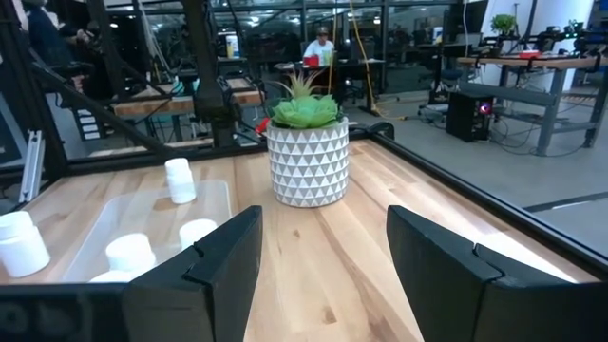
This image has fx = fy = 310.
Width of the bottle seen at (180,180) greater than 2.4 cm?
yes
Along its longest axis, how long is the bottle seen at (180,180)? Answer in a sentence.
Judging from the image, the bottle seen at (180,180) is about 7.8 cm long.
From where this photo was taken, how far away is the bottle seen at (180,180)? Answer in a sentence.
From where the picture was taken, the bottle seen at (180,180) is about 51.5 cm away.
